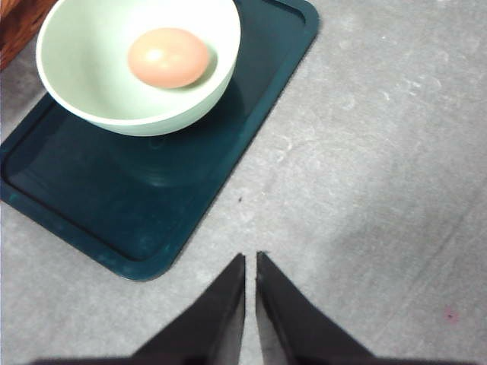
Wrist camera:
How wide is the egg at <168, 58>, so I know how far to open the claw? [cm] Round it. Just about 4 cm.
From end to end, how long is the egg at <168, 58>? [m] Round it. Around 0.06 m long.
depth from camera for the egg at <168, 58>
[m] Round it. Roughly 0.25 m from the viewpoint.
